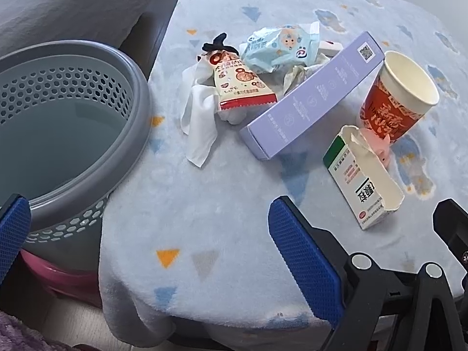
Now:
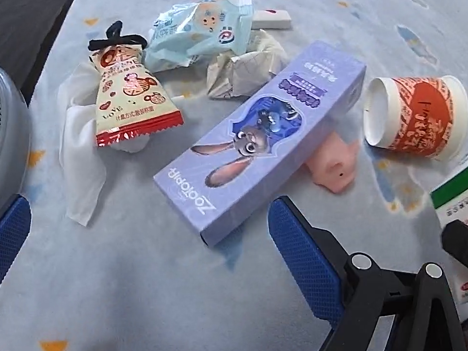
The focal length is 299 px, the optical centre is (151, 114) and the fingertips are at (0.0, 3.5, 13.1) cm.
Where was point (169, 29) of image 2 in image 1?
[261, 44]
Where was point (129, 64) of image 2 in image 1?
[237, 62]
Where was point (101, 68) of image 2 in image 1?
[211, 64]
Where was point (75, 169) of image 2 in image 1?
[200, 126]
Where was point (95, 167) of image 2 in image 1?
[212, 127]
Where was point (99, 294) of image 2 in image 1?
[207, 215]
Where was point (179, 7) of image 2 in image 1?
[268, 29]
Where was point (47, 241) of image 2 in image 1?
[169, 177]
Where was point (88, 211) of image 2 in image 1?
[203, 157]
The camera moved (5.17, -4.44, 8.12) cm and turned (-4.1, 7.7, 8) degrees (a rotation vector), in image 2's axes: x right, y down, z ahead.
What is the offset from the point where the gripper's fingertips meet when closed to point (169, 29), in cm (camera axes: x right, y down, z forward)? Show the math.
In image 1: (261, 44)
Lens distortion: too large to triangulate
Estimated depth: about 23.1 cm
Right of the camera: about 1.5 cm
Down from the camera: about -6.8 cm
Offset = (right, down, depth) - fingertips = (1.5, -6.8, 23.1) - (0.0, 3.5, 13.1) = (1.5, -10.3, 10.0) cm
Is that point where the fingertips would close? no
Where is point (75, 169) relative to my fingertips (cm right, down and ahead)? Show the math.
In image 1: (200, 126)
Lens distortion: small
Corrected for the turn = (200, 126) rotated by (4.1, -7.7, -8) degrees = (159, 101)
Shift in x = 159 - 75 = 84 px
Pixels from centre = 159 - 151 = 8 px
Depth = (focal length * move right - pixels from centre * move ahead) / shift = (299 * 5.17 - 8 * 8.12) / 84 = (1545.83 - 64.96) / 84 = 1480.87 / 84 = 17.6 cm
Right of the camera: about -4.6 cm
Down from the camera: about 3.4 cm
Offset = (right, down, depth) - fingertips = (-4.6, 3.4, 17.6) - (0.0, 3.5, 13.1) = (-4.6, -0.1, 4.5) cm
Is that point where the fingertips would close? no
